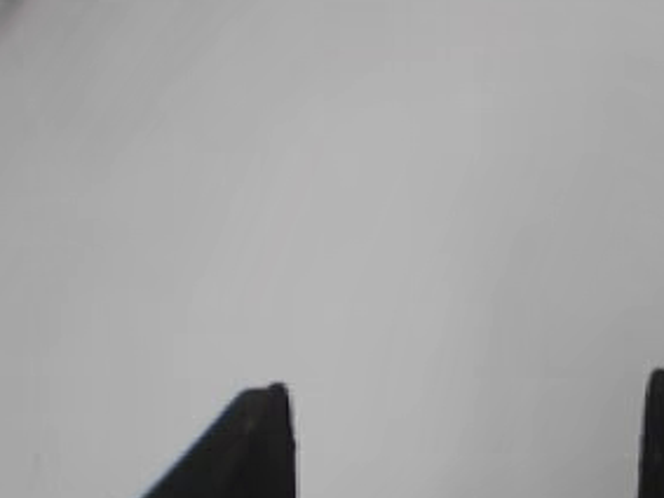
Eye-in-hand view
- the camera and the spot at pixel (266, 179) more than 900 millimeters apart?
= No
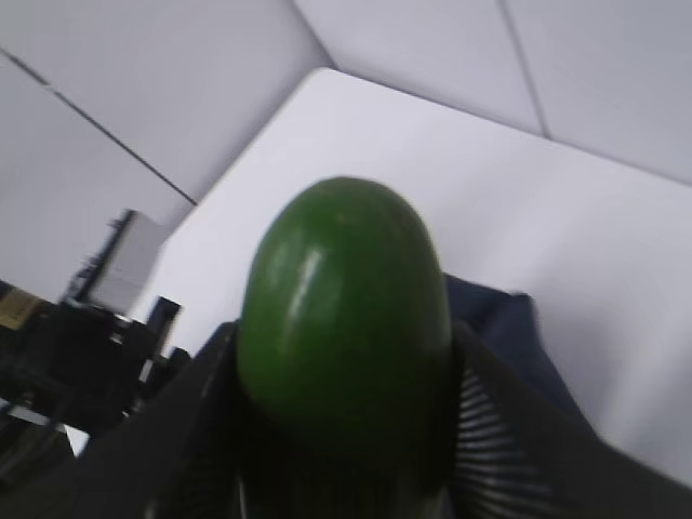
- the camera and the smooth dark green cucumber seen at (344, 315) more than 62 millimeters apart?
= Yes
